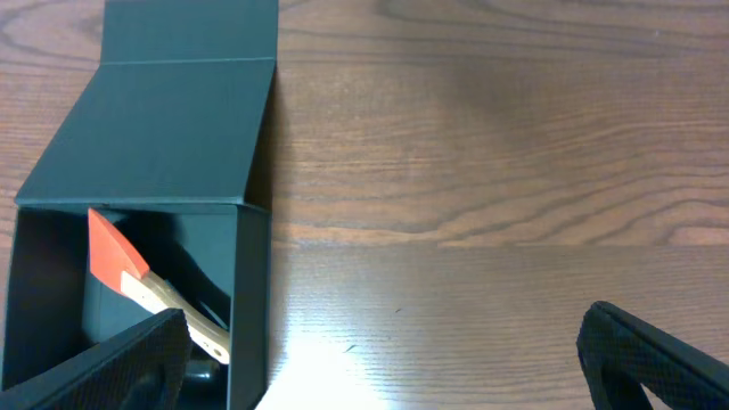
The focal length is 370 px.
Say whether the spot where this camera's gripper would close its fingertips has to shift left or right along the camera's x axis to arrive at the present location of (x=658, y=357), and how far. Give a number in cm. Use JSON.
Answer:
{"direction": "right", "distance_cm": 5.4}

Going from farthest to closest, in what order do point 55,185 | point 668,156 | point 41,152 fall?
1. point 41,152
2. point 668,156
3. point 55,185

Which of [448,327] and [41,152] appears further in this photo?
[41,152]

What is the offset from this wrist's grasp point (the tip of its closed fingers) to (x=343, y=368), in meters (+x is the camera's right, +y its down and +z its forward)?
(-0.017, 0.127, 0.266)

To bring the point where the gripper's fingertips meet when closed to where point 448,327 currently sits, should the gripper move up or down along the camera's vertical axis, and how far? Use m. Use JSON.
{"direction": "down", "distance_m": 0.086}

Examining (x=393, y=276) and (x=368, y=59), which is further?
(x=368, y=59)

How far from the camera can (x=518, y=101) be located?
380 millimetres

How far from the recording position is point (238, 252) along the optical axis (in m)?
0.307

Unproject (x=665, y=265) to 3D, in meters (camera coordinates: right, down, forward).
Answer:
(0.295, 0.061, 0.354)

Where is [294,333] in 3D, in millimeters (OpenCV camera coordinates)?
(-66, 129, 367)

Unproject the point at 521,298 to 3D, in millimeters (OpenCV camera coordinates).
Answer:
(156, 93, 358)

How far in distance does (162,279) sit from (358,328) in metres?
0.191

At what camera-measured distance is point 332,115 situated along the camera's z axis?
38.9cm

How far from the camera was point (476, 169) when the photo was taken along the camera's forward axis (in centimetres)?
37.4

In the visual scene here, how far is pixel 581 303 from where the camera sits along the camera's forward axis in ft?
1.163

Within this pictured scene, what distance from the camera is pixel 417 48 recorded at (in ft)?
1.284

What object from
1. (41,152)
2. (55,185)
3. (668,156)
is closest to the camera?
(55,185)

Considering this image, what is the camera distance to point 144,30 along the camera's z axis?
41.1cm

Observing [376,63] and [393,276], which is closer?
[393,276]

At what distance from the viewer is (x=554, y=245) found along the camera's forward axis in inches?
14.25

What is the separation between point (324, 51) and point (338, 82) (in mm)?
39

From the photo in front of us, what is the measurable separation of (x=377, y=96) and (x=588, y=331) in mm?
335

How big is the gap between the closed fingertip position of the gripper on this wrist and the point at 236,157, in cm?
27.2

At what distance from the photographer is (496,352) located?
0.354 m

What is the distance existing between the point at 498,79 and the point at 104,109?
413 millimetres

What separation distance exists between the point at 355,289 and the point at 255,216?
0.121m

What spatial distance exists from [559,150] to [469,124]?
94 mm
